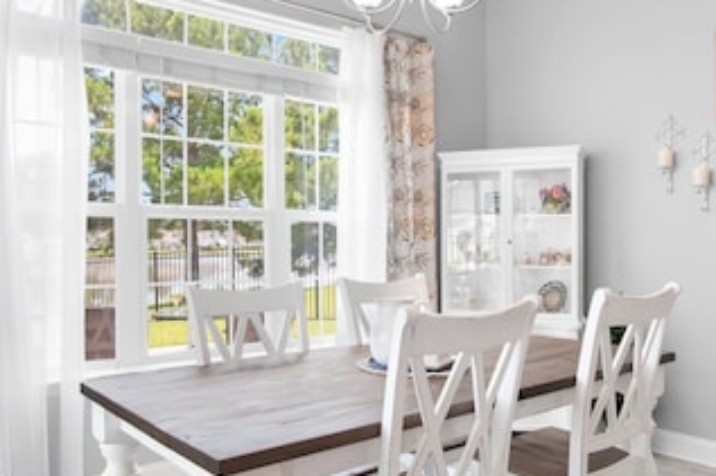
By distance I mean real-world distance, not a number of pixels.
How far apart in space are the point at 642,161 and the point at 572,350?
1.71 meters

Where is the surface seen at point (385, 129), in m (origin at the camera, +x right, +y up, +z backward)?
(0.17, 0.62, -3.87)

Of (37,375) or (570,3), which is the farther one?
(570,3)

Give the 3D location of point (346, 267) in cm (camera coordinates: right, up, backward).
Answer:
(-5, -17, -377)

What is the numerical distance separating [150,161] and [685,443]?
10.1 ft

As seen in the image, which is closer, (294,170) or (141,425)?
(141,425)

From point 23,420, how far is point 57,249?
68 cm

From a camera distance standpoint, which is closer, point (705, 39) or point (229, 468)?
point (229, 468)

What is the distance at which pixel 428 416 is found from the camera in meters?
1.52

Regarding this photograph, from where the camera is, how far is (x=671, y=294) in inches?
80.1

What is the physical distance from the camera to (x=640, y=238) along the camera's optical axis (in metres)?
3.67

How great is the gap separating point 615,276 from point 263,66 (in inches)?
89.9

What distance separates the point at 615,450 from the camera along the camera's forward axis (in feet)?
7.43

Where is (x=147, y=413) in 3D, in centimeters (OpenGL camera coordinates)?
(-50, -43, -167)

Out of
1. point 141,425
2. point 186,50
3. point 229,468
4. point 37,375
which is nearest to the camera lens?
point 229,468

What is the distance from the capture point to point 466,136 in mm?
4480

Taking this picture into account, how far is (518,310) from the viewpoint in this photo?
159 cm

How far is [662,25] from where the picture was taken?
11.7 ft

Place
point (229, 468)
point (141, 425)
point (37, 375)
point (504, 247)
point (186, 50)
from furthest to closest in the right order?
point (504, 247) → point (186, 50) → point (37, 375) → point (141, 425) → point (229, 468)

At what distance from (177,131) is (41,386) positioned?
51.4 inches

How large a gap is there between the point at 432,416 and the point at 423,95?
2874mm

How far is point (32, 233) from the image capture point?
9.15 feet

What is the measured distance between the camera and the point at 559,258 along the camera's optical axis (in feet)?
12.8
